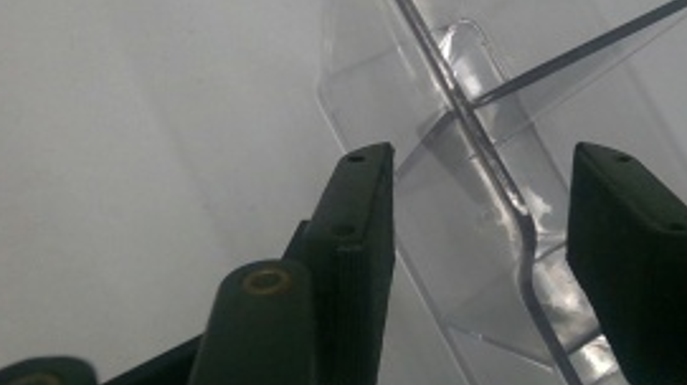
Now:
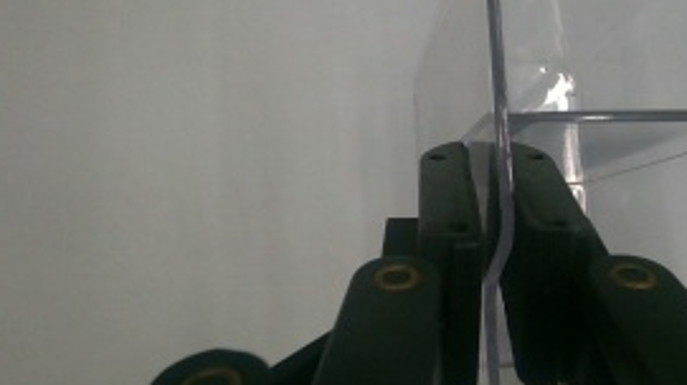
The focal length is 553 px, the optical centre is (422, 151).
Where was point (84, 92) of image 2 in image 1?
out of view
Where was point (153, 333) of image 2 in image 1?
out of view
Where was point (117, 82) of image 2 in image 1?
out of view
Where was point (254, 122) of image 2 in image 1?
out of view
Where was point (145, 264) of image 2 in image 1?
out of view
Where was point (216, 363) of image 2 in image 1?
on the gripper
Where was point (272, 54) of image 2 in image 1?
out of view
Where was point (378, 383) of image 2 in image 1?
on the gripper
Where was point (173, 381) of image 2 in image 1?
on the gripper
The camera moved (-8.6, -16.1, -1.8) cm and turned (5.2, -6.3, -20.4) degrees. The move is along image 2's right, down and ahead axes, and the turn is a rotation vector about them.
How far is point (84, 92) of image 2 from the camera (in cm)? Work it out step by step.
Same point in image 1: out of view, so can't triangulate
Estimated depth ~ 19.7 cm
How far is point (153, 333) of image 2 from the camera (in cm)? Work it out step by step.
Same point in image 1: out of view, so can't triangulate
Estimated depth ~ 18.3 cm
